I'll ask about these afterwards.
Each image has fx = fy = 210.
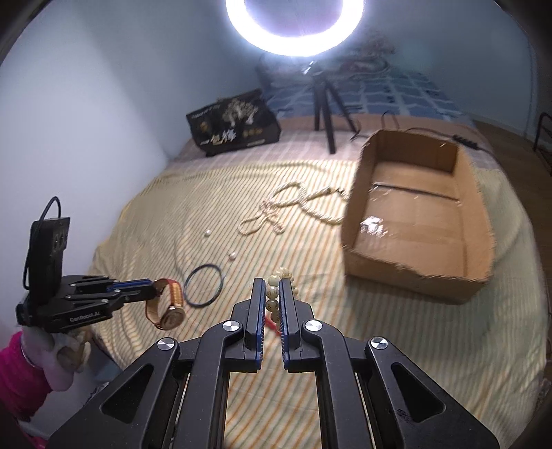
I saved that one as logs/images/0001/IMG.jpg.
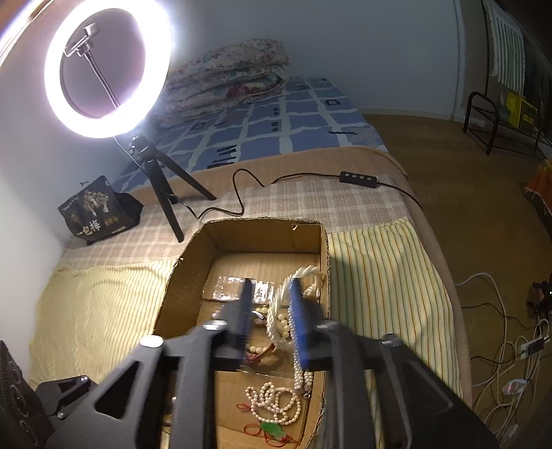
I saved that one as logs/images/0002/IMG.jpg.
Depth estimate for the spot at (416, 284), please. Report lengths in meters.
0.213 m.

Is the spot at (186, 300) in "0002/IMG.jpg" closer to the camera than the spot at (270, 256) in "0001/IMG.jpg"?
Yes.

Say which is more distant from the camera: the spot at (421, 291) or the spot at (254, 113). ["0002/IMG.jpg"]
The spot at (254, 113).

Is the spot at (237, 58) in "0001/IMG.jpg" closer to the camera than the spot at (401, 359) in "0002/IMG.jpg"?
No.

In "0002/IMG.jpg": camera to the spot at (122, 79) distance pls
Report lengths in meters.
0.186 m.

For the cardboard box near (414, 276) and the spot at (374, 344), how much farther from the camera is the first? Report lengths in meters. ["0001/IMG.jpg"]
0.091 m.

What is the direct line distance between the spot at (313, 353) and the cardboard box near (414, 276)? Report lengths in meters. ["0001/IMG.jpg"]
0.141 m.

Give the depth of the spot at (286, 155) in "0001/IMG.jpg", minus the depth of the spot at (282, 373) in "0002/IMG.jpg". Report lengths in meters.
0.259 m.

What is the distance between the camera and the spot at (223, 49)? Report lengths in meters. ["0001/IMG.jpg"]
0.745 m.

